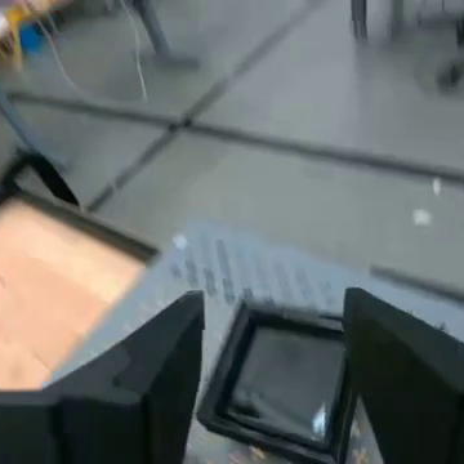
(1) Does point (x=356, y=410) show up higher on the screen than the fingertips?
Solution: no
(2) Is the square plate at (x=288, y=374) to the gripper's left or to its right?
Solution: right
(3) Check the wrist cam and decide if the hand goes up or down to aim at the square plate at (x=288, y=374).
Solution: down
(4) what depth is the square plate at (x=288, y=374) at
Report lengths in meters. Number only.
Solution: 0.184
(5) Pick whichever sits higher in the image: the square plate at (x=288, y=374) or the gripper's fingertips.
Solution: the gripper's fingertips
